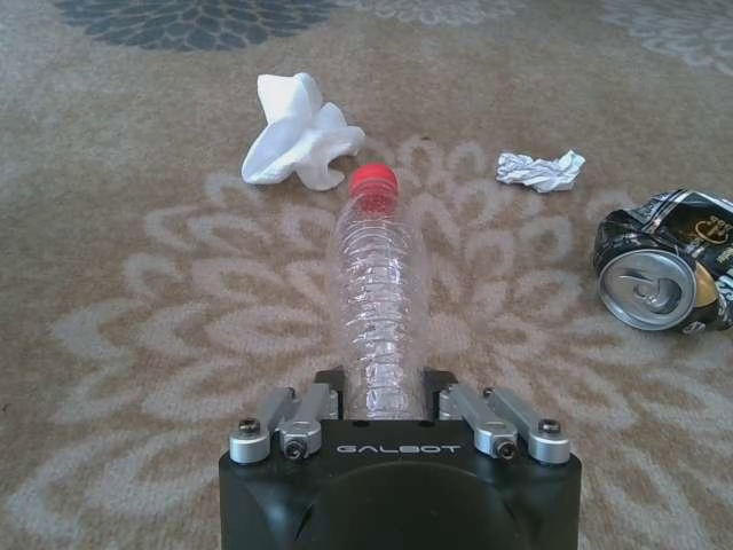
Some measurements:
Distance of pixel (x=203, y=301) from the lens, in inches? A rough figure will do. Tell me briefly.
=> From the lens, pixel (x=203, y=301) is about 11 inches away.
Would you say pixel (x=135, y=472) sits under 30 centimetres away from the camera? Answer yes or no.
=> Yes
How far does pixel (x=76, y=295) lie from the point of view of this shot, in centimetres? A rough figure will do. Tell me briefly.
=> The camera sees pixel (x=76, y=295) at a depth of 28 centimetres.
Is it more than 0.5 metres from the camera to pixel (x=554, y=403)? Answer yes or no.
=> No
